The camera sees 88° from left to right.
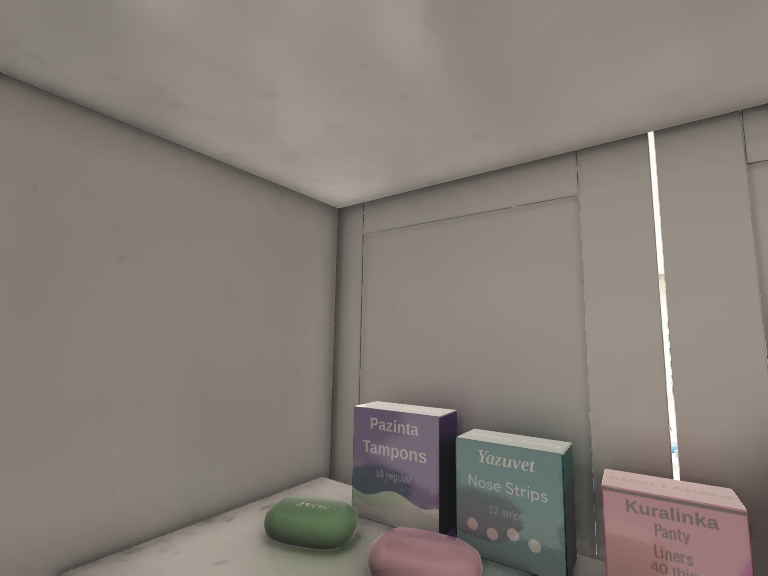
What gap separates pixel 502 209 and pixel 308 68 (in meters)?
0.253

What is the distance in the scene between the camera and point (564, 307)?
39.1cm

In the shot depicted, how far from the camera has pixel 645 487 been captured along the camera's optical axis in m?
0.283

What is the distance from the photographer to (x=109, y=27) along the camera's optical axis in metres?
0.249

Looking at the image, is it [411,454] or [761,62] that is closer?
[761,62]

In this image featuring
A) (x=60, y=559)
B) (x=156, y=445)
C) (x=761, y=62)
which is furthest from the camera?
(x=156, y=445)

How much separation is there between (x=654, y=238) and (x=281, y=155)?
0.368m

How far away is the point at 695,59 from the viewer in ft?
0.882

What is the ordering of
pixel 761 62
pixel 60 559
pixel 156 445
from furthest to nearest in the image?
pixel 156 445 > pixel 60 559 > pixel 761 62

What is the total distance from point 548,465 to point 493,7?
1.055 ft

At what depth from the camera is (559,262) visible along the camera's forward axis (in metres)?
0.399

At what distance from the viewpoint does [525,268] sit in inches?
16.46

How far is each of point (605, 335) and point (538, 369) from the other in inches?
2.77

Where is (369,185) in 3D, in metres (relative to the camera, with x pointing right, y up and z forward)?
(-0.018, 0.129, 0.498)

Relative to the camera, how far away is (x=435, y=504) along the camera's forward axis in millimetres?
367

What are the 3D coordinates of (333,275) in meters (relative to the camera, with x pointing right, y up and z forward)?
(-0.072, 0.018, 0.569)

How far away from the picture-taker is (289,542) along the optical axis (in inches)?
13.58

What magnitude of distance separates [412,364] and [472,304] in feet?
0.348

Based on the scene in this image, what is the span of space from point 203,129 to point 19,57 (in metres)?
0.127

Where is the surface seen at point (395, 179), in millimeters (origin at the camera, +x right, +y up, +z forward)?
(14, 131, 478)

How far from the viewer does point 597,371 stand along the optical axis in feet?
1.202

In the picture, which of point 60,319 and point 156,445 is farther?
point 156,445

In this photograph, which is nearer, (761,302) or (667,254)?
(761,302)
